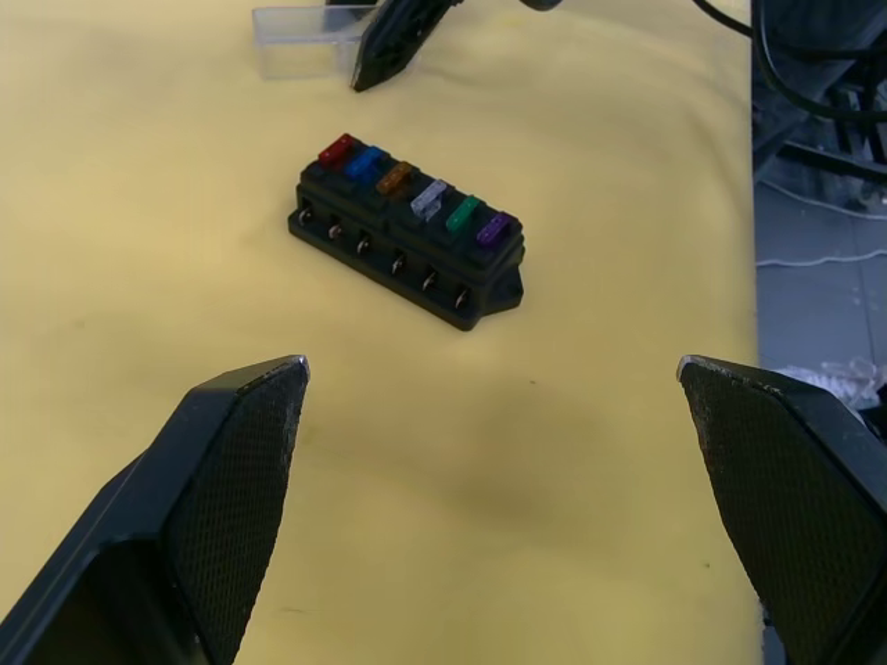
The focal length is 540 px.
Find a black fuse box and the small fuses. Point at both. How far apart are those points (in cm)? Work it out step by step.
Black fuse box: pixel (408, 229), depth ≈ 21.2 cm
Small fuses: pixel (395, 176), depth ≈ 21.9 cm
Offset in the image plane ≈ 2.3 cm
Depth offset = 21.9 − 21.2 = 0.7 cm
Distance = √(offset in the image plane² + depth offset²) = √(2.3² + 0.7²) = 2.4 cm
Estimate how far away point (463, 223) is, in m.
0.210
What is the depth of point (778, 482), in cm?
7.2
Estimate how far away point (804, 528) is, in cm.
6.6
